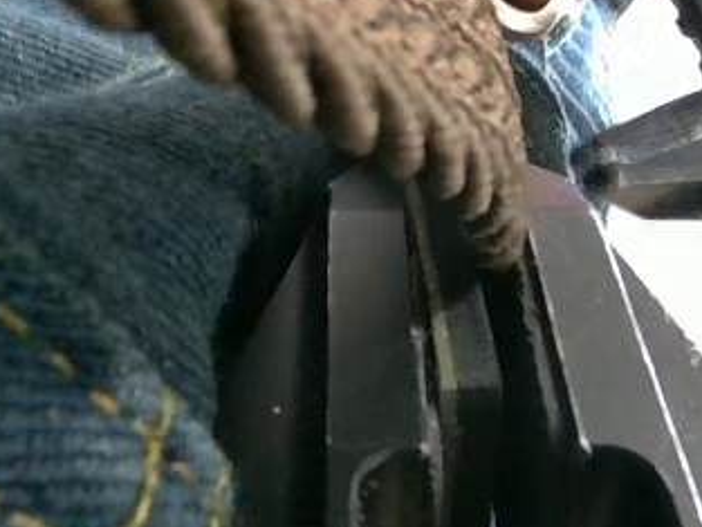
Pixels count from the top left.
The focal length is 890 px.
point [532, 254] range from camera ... 69 millimeters
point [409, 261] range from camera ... 70 millimeters
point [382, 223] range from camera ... 74 millimeters
